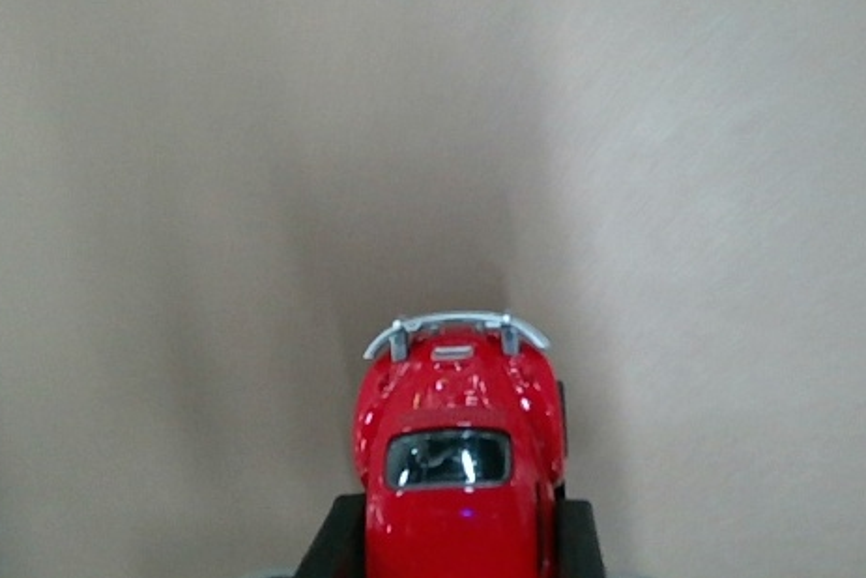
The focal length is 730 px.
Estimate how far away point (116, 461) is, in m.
0.196
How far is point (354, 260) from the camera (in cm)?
19.1
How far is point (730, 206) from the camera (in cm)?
19.1
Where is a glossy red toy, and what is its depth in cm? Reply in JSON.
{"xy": [459, 427], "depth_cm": 14.3}
